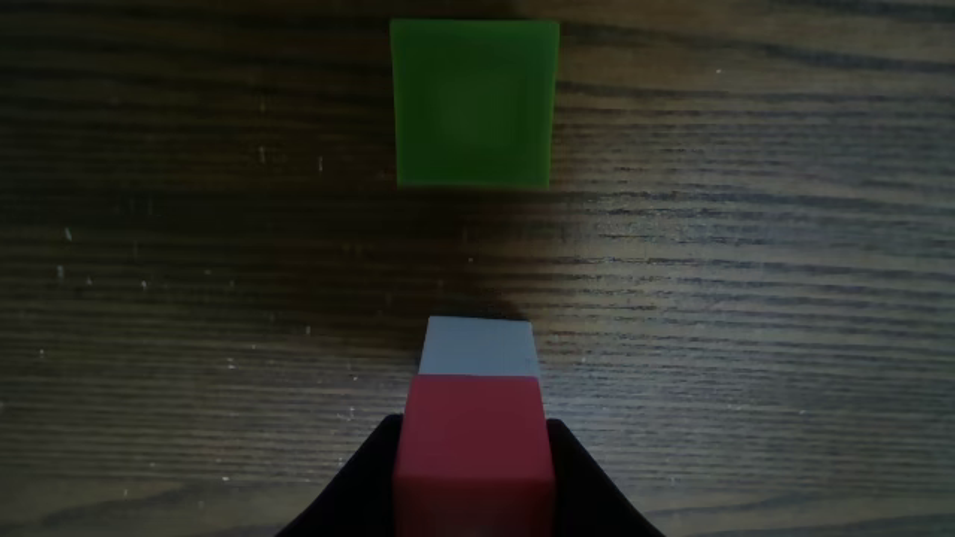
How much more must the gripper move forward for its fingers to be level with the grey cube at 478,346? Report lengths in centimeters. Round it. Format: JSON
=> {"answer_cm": 2}
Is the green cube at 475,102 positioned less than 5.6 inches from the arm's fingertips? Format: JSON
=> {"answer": true}
